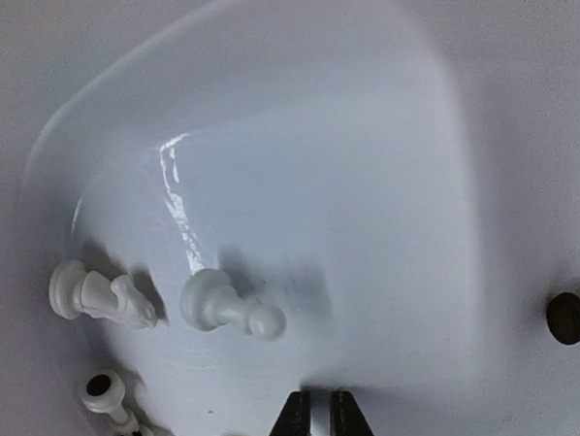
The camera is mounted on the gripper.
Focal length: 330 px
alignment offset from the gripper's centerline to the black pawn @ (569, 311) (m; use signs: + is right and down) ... 0.071, -0.037
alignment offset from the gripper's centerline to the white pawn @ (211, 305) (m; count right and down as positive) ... -0.028, -0.038
